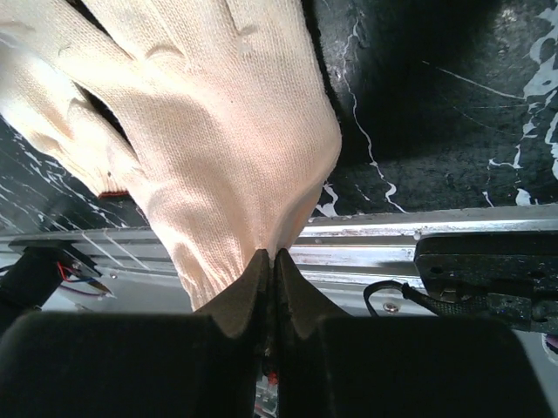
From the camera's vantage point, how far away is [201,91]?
0.139 metres

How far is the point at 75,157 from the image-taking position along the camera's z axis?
0.216 m

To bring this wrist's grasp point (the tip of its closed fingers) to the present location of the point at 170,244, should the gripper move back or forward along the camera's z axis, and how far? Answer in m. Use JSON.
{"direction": "forward", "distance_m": 0.025}

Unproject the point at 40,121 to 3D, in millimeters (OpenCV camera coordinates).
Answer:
(-137, -52, 193)

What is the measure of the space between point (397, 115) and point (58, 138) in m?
0.190

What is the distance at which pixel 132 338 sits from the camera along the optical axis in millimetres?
31

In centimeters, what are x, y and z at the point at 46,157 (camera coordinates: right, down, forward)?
(-17.6, -4.2, 25.6)

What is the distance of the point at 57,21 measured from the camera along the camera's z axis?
0.135 metres

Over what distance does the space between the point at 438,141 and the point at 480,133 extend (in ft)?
0.045

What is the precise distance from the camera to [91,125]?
0.173 metres

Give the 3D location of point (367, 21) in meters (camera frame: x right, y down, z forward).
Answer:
(0.026, -0.058, 0.102)

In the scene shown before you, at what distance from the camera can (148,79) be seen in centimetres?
14.4

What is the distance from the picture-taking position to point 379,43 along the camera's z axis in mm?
106

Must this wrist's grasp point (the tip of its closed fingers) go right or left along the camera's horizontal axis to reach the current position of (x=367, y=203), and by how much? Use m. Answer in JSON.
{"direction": "right", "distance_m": 0.045}

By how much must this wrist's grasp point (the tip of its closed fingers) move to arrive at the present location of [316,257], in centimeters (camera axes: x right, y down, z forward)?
(2.7, 0.9, 7.3)

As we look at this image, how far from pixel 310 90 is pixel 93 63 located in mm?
94

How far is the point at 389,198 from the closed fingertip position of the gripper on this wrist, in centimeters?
5.9

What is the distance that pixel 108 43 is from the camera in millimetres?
137

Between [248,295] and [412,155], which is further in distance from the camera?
[412,155]

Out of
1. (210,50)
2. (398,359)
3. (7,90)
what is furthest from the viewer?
(7,90)

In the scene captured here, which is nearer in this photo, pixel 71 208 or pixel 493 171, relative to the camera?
pixel 493 171

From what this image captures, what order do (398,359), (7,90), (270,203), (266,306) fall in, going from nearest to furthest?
1. (398,359)
2. (266,306)
3. (270,203)
4. (7,90)

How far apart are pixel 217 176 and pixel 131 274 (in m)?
0.302

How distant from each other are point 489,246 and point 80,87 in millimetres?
205

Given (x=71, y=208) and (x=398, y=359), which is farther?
(x=71, y=208)

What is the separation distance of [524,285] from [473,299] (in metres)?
0.028

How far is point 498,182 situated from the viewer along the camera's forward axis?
0.128 m
